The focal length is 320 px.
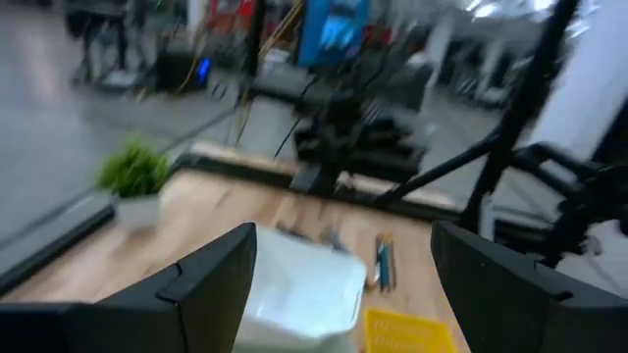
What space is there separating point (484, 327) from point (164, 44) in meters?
4.867

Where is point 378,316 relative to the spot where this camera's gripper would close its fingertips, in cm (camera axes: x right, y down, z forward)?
(7.1, 16.0, 30.7)

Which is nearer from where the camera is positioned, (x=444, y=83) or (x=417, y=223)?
(x=417, y=223)

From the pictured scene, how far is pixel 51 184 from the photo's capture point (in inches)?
77.92

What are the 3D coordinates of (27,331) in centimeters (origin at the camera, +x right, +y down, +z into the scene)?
(-3.3, 1.7, 3.6)

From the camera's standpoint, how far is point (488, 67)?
413.1 centimetres

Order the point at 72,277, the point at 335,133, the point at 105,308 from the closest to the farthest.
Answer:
the point at 105,308, the point at 72,277, the point at 335,133

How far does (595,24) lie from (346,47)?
2.989 m

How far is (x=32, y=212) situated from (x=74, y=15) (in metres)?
2.956

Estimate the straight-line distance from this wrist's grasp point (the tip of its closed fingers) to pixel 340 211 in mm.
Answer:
647

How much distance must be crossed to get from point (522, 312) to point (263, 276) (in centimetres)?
47.6

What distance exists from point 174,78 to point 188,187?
399.8 cm

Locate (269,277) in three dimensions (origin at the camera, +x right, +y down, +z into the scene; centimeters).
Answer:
(-7.6, 15.5, 50.8)

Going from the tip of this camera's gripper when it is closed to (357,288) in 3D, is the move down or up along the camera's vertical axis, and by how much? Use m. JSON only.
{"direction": "down", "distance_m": 0.134}

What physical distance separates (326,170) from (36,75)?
4345 millimetres

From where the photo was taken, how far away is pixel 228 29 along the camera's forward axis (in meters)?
4.547

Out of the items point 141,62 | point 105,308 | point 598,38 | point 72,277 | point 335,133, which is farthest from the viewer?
point 141,62

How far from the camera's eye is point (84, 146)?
2488mm

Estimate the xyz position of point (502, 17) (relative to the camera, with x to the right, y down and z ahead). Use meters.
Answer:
(2.283, -2.000, 3.854)

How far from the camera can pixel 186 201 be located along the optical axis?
2.207 ft

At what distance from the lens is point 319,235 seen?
25.60 inches

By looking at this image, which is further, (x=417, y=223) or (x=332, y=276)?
(x=417, y=223)

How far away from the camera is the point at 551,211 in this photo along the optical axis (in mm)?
890

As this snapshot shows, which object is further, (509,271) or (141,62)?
(141,62)

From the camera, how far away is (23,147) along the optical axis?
2298 mm

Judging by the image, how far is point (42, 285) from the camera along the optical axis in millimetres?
424

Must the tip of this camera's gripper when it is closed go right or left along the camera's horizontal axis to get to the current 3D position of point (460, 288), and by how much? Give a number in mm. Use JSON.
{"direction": "right", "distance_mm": 30}
